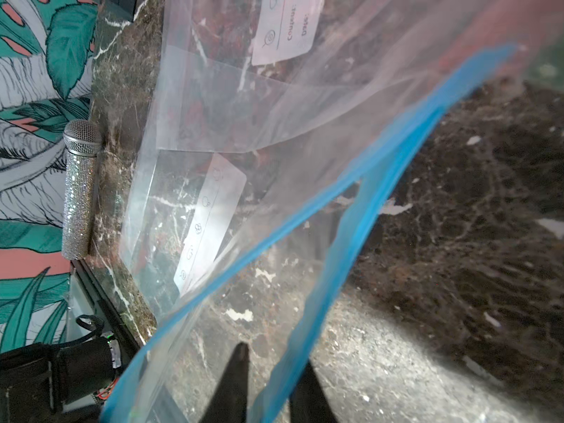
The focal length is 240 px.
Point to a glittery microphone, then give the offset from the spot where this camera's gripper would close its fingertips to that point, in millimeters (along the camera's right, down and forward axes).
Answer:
(79,191), offset (-333, -85, 281)

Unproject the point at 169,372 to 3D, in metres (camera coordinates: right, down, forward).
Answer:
(-0.125, 0.166, 0.249)

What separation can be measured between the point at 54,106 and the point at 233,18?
1.492 ft

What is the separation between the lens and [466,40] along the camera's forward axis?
0.363 ft

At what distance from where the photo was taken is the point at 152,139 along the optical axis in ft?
0.91

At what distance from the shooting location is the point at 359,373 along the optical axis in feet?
0.44

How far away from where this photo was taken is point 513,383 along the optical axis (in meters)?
0.10

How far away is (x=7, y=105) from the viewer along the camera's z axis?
37.9 cm

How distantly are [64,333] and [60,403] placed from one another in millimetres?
402

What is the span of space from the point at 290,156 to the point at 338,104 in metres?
0.04

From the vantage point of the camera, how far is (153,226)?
27.6 cm

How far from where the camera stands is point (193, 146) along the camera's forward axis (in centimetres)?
22.9

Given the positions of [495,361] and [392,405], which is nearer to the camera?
[495,361]

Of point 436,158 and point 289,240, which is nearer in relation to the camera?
point 436,158

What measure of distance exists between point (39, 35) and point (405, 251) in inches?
24.75

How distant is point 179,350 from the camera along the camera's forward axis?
0.24 metres

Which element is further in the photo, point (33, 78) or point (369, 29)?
point (33, 78)

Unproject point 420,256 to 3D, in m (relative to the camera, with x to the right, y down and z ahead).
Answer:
(0.066, 0.020, 0.119)
